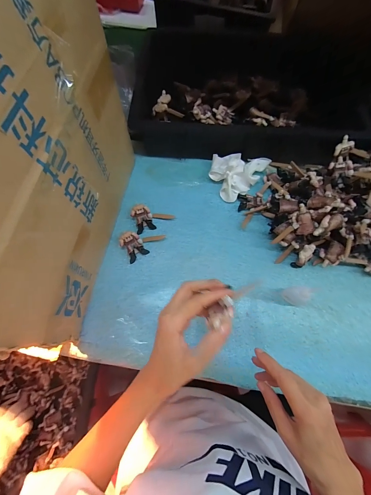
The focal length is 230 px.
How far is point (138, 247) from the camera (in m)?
0.406
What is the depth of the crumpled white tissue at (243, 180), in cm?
45.7
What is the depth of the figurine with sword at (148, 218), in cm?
43.3
